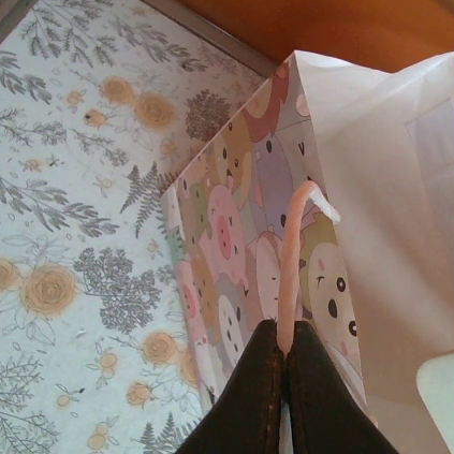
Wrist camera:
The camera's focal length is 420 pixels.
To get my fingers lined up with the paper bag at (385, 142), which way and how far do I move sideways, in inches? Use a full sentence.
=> To line the gripper up with the paper bag at (385, 142), it needs to move 2.3 in right.
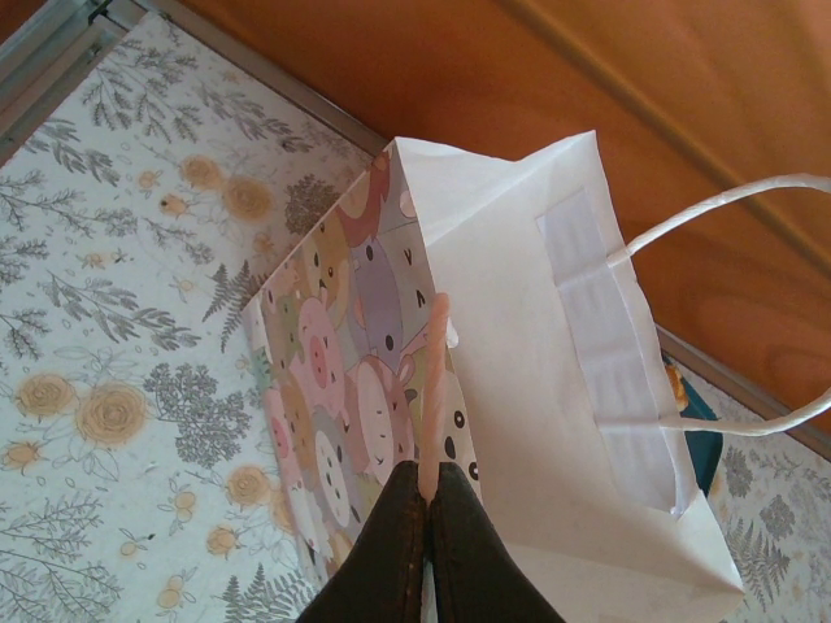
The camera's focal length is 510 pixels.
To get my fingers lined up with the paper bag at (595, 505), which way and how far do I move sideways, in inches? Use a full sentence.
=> To line the gripper up with the paper bag at (595, 505), it needs to move 3.2 in right.
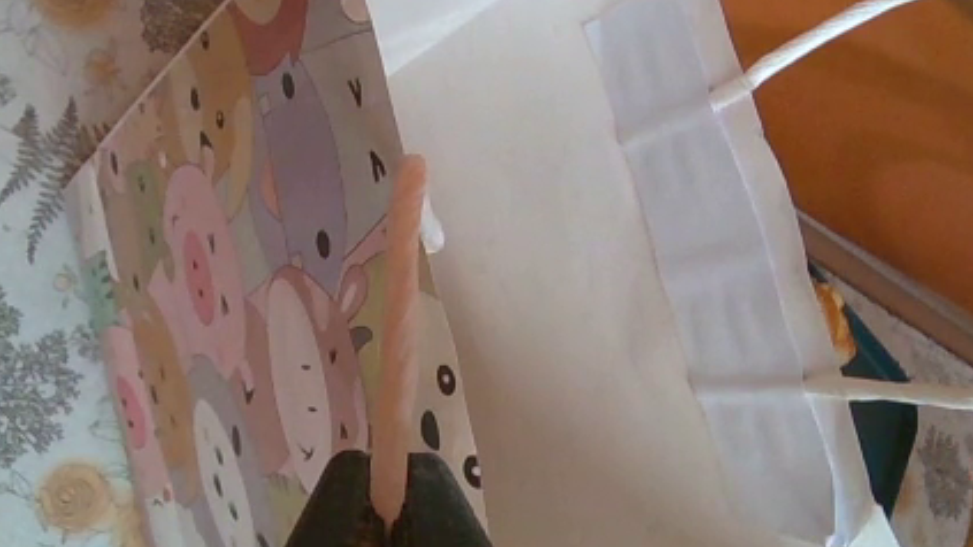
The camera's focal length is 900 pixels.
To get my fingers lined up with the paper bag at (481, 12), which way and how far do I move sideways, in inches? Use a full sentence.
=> To line the gripper up with the paper bag at (481, 12), it needs to move 1.0 in right.
